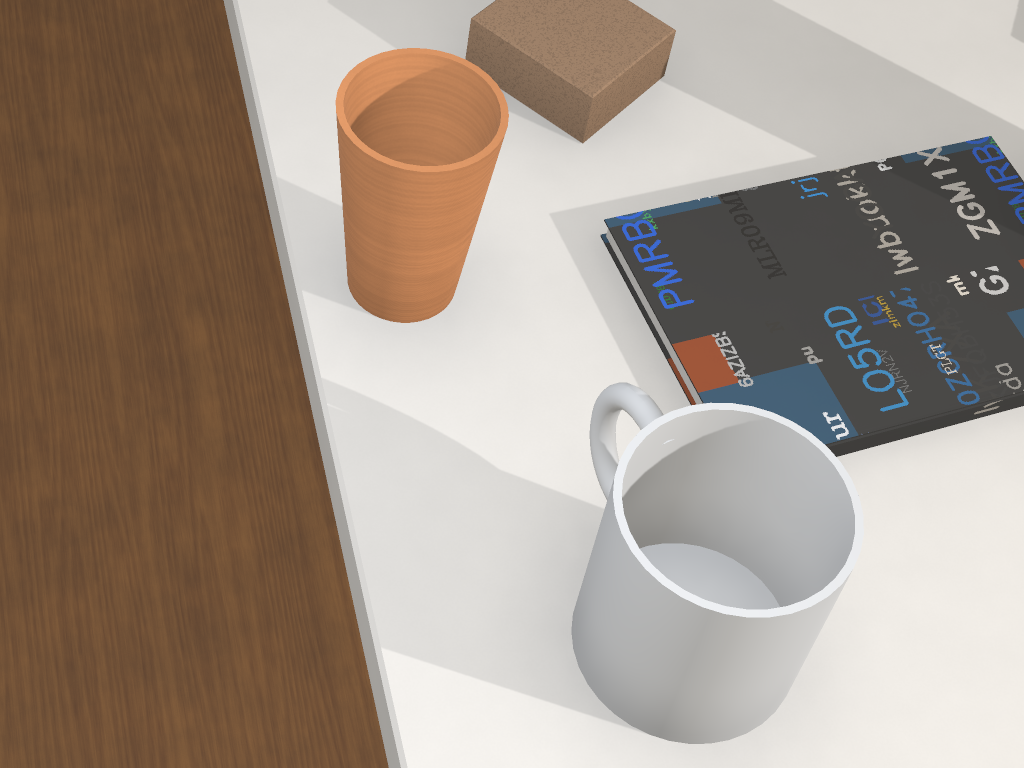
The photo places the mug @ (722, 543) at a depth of 27.8 inches.
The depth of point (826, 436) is 29.3 inches.
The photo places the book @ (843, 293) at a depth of 31.2 inches.
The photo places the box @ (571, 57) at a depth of 32.7 inches.
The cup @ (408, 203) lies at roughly 27.4 inches from the camera.
